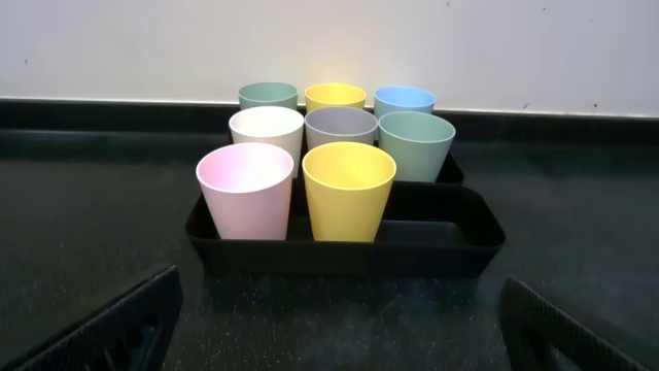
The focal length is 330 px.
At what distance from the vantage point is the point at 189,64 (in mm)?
454

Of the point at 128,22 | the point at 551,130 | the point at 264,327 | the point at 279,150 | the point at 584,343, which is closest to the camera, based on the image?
the point at 584,343

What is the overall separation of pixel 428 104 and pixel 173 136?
358mm

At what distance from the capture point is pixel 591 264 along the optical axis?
306 mm

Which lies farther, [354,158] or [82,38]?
[82,38]

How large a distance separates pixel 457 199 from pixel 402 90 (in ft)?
0.588

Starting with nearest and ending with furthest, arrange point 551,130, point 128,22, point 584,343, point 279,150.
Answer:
point 584,343
point 279,150
point 128,22
point 551,130

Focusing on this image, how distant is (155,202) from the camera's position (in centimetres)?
36.7

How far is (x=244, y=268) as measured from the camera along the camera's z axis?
10.92 inches

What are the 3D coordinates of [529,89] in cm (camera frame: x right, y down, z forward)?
(29.0, -13.6, 46.2)

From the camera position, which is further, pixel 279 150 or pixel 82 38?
pixel 82 38

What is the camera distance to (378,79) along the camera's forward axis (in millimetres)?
461

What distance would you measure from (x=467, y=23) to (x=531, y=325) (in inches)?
17.26

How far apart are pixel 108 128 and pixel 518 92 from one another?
590 millimetres

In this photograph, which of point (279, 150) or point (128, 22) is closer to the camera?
point (279, 150)

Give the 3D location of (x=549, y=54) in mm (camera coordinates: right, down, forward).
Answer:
(301, -175, 438)

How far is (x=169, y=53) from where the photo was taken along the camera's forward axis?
0.447 m

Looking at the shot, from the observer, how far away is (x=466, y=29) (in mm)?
426

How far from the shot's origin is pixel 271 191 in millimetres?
243

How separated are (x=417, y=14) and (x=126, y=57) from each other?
39.0 centimetres

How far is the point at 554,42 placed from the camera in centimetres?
43.2

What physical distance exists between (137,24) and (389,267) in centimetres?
43.2

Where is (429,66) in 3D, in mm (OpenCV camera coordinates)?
(146, -162, 450)
